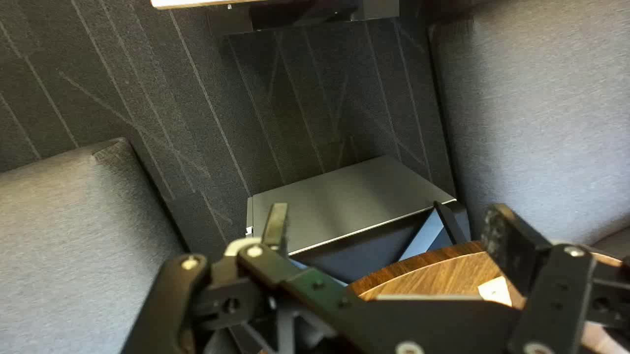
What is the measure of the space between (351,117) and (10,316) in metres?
1.227

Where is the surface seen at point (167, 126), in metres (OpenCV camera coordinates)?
(-0.544, -0.189, 1.313)

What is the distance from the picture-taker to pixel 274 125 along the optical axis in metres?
1.379

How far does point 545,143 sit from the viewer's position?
3.779 feet

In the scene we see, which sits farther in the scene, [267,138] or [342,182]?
[267,138]

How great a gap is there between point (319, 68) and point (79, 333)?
1.135 meters

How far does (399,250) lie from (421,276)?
52.3 cm

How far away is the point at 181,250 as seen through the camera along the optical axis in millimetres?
1325

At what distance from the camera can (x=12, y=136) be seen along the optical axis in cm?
123.9

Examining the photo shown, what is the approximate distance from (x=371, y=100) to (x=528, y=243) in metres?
1.341

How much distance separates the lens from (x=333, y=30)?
1.317m

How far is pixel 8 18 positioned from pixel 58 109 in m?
0.298

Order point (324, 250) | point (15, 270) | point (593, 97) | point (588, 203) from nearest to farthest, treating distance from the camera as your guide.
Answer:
point (324, 250)
point (15, 270)
point (593, 97)
point (588, 203)

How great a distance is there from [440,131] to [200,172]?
0.988 meters

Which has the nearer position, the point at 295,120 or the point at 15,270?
the point at 15,270

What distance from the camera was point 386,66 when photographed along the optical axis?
4.558 ft

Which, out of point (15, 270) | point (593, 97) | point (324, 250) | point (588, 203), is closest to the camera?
point (324, 250)

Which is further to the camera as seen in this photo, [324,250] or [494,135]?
[494,135]

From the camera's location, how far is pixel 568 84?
1.098m

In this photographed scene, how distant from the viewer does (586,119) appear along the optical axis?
114.3cm

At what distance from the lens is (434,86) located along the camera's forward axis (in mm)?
1451

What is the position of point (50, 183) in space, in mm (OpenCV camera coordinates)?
(-688, 12, 934)

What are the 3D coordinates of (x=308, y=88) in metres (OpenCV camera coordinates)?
(-0.032, -0.340, 1.362)
